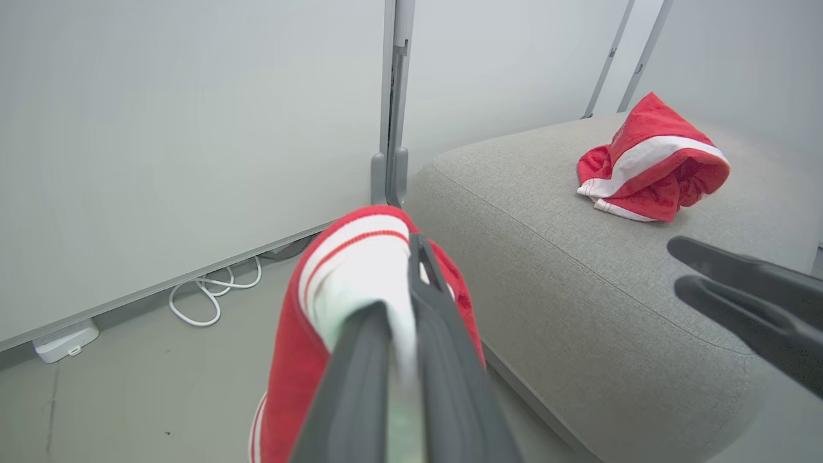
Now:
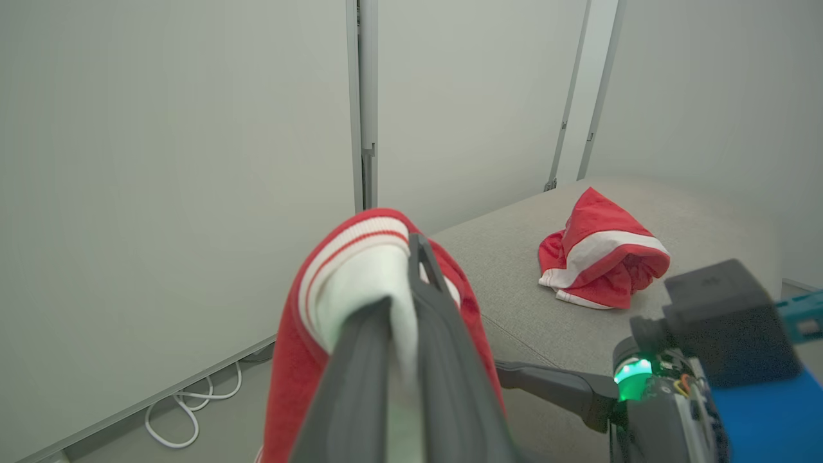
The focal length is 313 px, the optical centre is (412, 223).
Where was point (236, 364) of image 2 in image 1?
[256, 258]
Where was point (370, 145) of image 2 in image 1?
[403, 42]
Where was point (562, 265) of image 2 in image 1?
[605, 175]
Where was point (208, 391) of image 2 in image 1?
[229, 280]
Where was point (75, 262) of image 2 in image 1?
[95, 130]
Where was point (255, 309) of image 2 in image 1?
[276, 206]
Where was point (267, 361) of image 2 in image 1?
[286, 260]
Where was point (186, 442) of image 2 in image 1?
[209, 322]
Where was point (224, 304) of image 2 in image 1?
[245, 196]
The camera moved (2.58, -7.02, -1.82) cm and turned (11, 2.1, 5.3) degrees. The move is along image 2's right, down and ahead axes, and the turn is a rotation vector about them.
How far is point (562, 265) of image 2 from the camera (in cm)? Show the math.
Same point in image 1: (605, 175)
Lens distortion: small
Without the rotation = (605, 175) rotated by (-11, -2.1, -5.3) degrees = (584, 219)
Parallax in y = 219 − 265 = -46 px
Pixels from centre = 219 − 223 = -4 px
Depth = (focal length × move down − pixels from centre × move ahead) / parallax = (313 × (-7.02) − (-4) × (-1.82)) / (-46) = (-2197.26 − 7.28) / (-46) = -2204.54 / (-46) = 47.9 cm
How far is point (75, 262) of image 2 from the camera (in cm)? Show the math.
Same point in image 1: (95, 130)
Lens distortion: too large to triangulate
Depth by eye ≈ 45.1 cm
